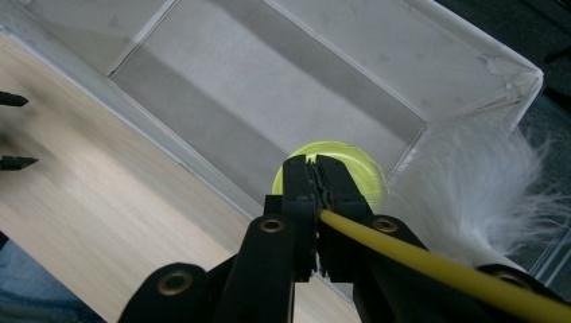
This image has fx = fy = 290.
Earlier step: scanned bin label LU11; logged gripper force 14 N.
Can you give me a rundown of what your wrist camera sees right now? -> My black gripper is pointing down at a round yellow-green item by the edge of a pale, mostly empty rectangular bin. A yellow cable-like strip runs along the gripper, and something white and fluffy is at the right. To the left is a light wood surface with two dark tips poking in from the edge.
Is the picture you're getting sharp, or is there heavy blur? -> Fairly sharp, slightly soft
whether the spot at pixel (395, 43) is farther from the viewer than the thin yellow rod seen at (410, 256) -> yes
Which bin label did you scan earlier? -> LU11
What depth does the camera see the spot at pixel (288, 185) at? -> 9.6 centimetres from the camera.
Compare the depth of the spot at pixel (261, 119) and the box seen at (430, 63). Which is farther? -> The spot at pixel (261, 119) is deeper.
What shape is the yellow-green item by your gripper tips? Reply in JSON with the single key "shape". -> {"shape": "round"}
